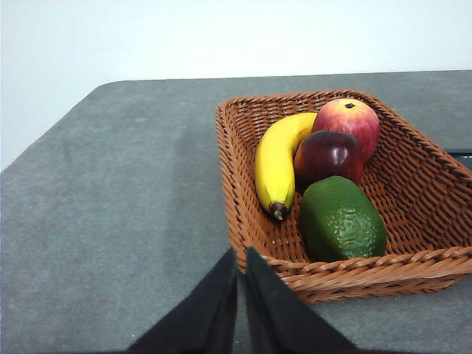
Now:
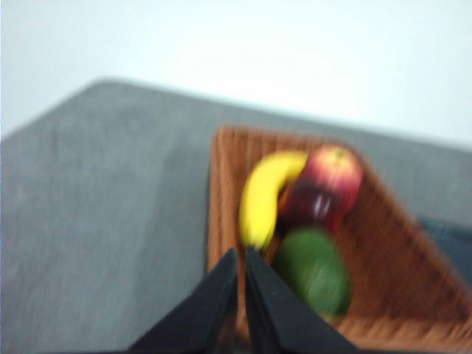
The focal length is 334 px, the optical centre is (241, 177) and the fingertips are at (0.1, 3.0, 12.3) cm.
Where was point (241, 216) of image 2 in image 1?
[257, 181]
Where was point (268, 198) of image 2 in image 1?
[282, 158]
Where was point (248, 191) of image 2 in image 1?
[260, 156]
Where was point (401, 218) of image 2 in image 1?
[430, 145]
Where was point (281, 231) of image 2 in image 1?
[302, 187]
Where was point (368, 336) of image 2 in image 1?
[407, 268]
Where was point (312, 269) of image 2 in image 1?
[339, 215]
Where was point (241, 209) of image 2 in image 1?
[256, 174]
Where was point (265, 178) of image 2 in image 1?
[276, 139]
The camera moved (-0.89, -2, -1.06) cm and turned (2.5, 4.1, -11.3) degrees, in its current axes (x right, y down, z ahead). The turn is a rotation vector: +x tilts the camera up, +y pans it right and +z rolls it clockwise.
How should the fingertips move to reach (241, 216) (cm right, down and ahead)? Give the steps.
Same point in image 1: (257, 181)
Lens distortion: small
With the camera's turn undone = (257, 181) rotated by (-2.5, -4.1, 11.3) degrees = (231, 196)
Parallax in y = 196 - 216 = -20 px
Pixels from centre = 196 - 177 = 19 px
Depth = (focal length * move down - pixels from centre * move ahead) / parallax = (334 * (-2) - 19 * (-1.06)) / (-20) = (-668 - (-20.14)) / (-20) = -647.86 / (-20) = 32.4 cm
Right of the camera = (x - centre x) * depth / focal length = (241 - 241) * 32.4 / 334 = 0.0 cm
Down from the camera = (y - centre y) * depth / focal length = (216 - 177) * 32.4 / 334 = 3.8 cm
From the fingertips = (right, down, depth) - fingertips = (0.0, 3.8, 32.4) - (0.1, 3.0, 12.3) = (-0.1, 0.8, 20.1) cm
Between the fingers? no
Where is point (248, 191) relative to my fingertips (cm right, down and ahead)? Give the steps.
Same point in image 1: (260, 156)
Lens distortion: small
With the camera's turn undone = (260, 156) rotated by (-2.5, -4.1, 11.3) degrees = (239, 172)
Parallax in y = 172 - 191 = -19 px
Pixels from centre = 172 - 177 = -5 px
Depth = (focal length * move down - pixels from centre * move ahead) / parallax = (334 * (-2) - (-5) * (-1.06)) / (-19) = (-668 - 5.3) / (-19) = -673.3 / (-19) = 35.4 cm
Right of the camera = (x - centre x) * depth / focal length = (248 - 241) * 35.4 / 334 = 0.7 cm
Down from the camera = (y - centre y) * depth / focal length = (191 - 177) * 35.4 / 334 = 1.5 cm
From the fingertips = (right, down, depth) - fingertips = (0.7, 1.5, 35.4) - (0.1, 3.0, 12.3) = (0.6, -1.5, 23.1) cm
Between the fingers? no
